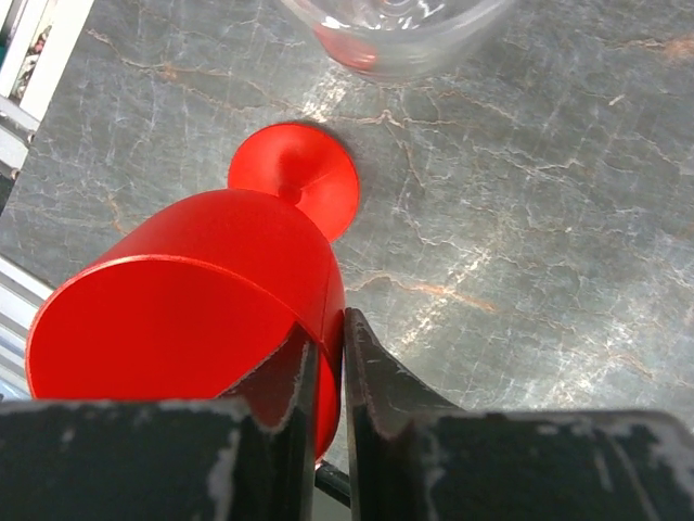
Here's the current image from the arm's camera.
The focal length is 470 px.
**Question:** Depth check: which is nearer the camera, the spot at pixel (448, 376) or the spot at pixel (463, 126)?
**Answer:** The spot at pixel (463, 126).

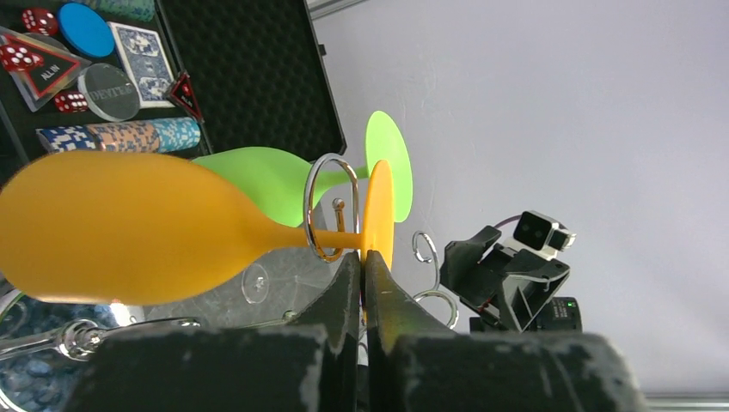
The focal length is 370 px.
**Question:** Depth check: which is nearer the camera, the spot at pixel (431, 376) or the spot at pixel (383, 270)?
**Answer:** The spot at pixel (431, 376).

